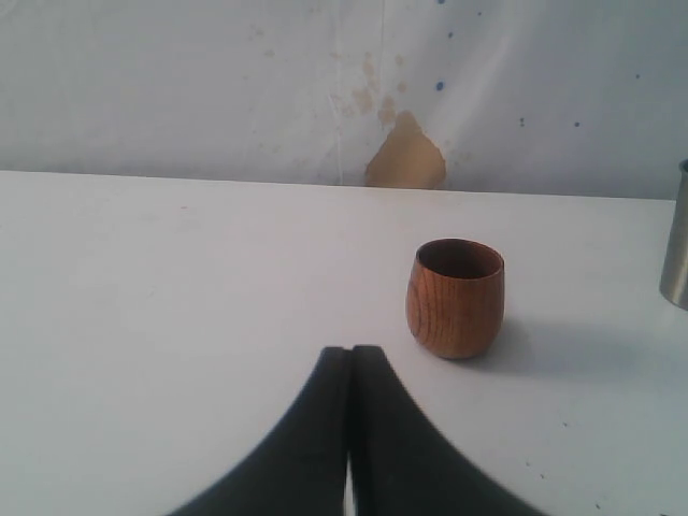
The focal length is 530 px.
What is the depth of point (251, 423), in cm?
35.5
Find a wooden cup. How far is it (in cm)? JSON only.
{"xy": [455, 296], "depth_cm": 38.1}
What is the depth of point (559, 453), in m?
0.335
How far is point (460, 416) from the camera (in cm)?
36.1
